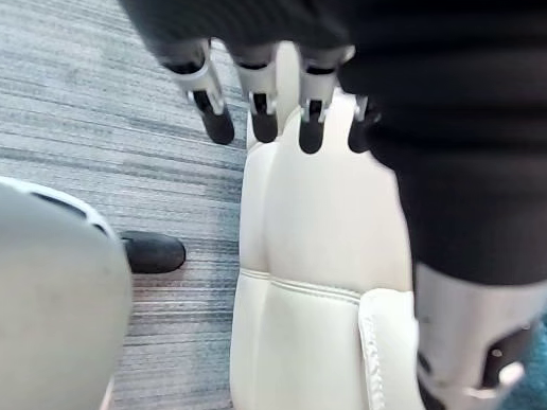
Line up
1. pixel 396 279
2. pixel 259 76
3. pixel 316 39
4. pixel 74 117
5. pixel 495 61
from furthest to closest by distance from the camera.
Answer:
pixel 74 117
pixel 396 279
pixel 259 76
pixel 316 39
pixel 495 61

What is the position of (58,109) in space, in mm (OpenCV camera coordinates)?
(-338, -149, 546)

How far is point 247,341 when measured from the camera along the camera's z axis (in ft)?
1.361

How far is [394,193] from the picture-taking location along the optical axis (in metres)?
0.270

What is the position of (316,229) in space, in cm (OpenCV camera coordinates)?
(4.0, 2.3, 29.2)

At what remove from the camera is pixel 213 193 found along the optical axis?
603 millimetres

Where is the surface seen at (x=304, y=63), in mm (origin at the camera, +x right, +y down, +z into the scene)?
(13, -58, 135)

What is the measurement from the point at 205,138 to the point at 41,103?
24.8 cm

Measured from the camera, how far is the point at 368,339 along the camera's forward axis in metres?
0.217

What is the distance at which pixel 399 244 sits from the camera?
0.852ft

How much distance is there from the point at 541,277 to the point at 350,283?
20.0cm

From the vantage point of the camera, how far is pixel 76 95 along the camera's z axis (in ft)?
1.828

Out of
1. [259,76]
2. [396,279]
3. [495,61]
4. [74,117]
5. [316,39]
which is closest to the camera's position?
[495,61]

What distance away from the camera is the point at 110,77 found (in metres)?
0.576

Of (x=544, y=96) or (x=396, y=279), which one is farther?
(x=396, y=279)

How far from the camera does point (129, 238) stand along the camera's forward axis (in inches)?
20.80

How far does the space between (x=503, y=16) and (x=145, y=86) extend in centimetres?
62.8

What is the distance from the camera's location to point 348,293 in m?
0.247

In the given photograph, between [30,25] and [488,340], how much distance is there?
72.3cm

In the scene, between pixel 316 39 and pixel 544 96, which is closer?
pixel 544 96

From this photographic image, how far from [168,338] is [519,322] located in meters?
0.578

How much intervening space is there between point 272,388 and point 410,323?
7.02 inches

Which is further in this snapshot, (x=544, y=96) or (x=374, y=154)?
(x=374, y=154)
